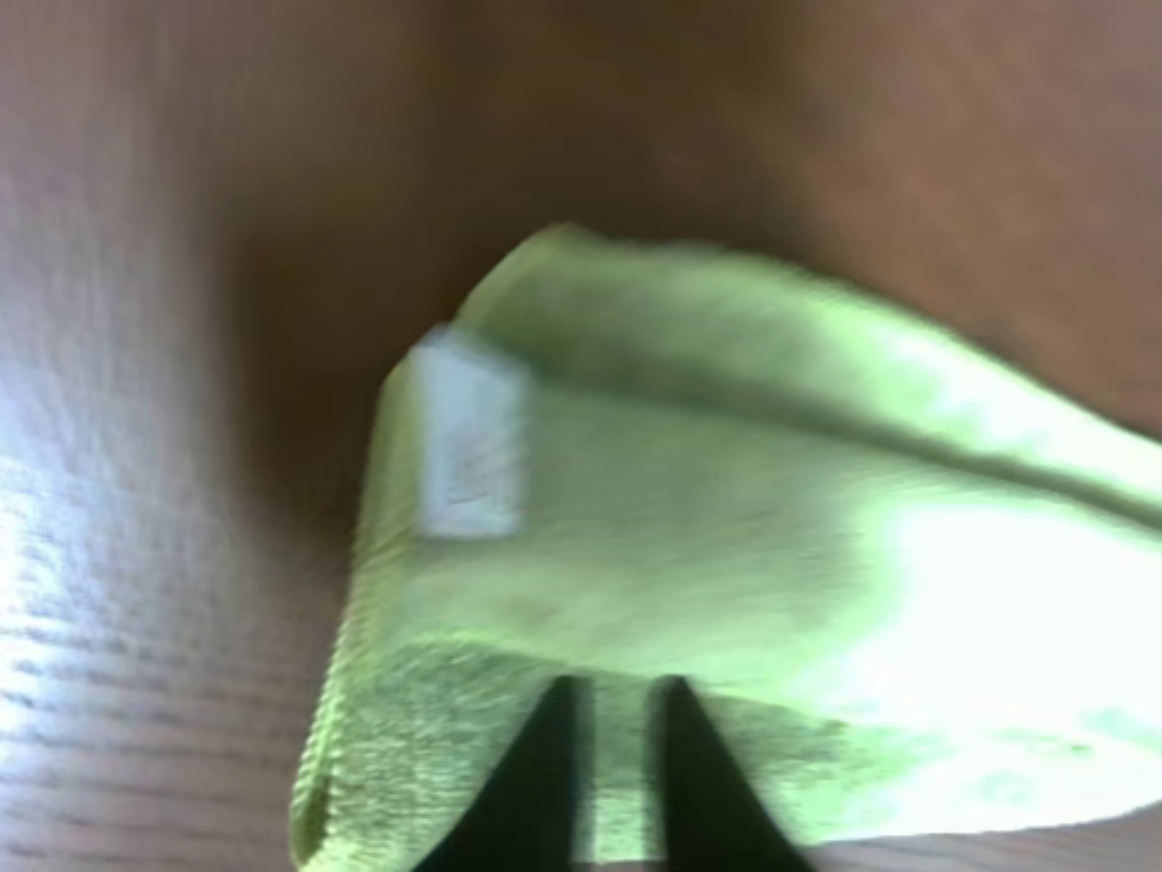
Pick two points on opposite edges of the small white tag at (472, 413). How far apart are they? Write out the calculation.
Actual size ≈ 3.5 cm
Opposite edges: (472, 337), (472, 536)
Size in the image = 536 - 337 = 199 px
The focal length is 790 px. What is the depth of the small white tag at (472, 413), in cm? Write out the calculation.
Depth = focal length · actual size / size in the image = 790 · 3.5 / 199 = 13.9 cm
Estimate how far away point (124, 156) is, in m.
0.11
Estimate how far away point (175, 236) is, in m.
0.11
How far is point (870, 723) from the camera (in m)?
0.20
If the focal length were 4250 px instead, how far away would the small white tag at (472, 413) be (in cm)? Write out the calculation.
Depth = focal length · actual size / size in the image = 4250 · 3.5 / 199 = 74.7 cm
